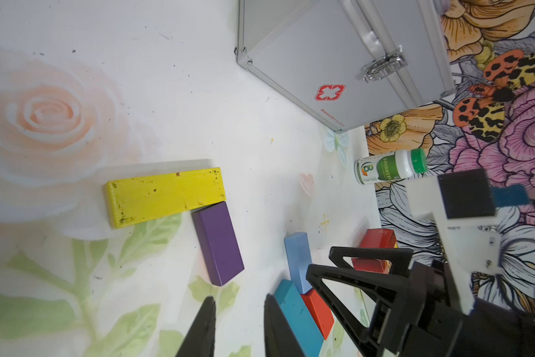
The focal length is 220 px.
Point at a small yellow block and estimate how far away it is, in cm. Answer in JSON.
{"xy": [142, 199], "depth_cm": 14.9}
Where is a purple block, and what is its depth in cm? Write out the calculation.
Pixel: (211, 219)
Opposite edges: (208, 207), (229, 280)
Size in the image = √((229 − 208)² + (280 − 207)²) = 76 px
Physical size ≈ 6.1 cm
Depth = focal length × physical size ÷ size in the image = 220 × 6.1 ÷ 76 = 17.7 cm
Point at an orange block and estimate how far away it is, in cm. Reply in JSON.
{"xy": [320, 311], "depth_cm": 26.6}
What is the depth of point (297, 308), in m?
0.238
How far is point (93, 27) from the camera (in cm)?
15.8
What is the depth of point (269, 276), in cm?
23.8
